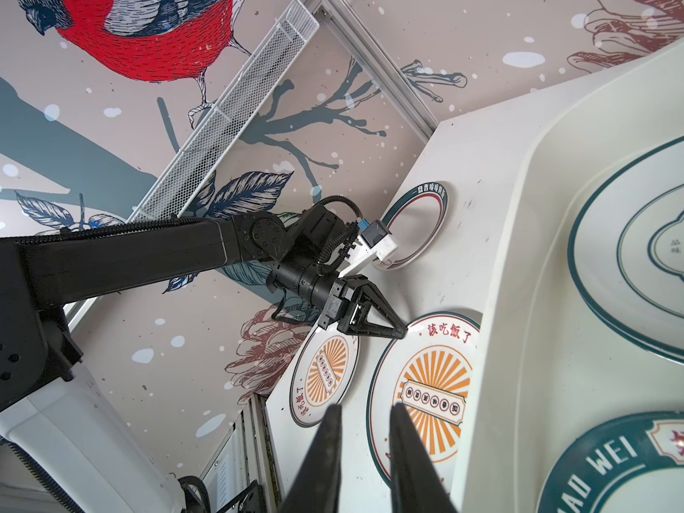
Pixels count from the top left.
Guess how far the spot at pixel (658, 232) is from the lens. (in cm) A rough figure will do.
Depth: 21 cm.

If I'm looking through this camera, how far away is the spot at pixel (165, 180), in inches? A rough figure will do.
20 in or so.

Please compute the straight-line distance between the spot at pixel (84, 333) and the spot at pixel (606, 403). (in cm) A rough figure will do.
They're about 74 cm apart.

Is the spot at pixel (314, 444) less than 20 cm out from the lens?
yes

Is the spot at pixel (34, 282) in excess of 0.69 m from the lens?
no

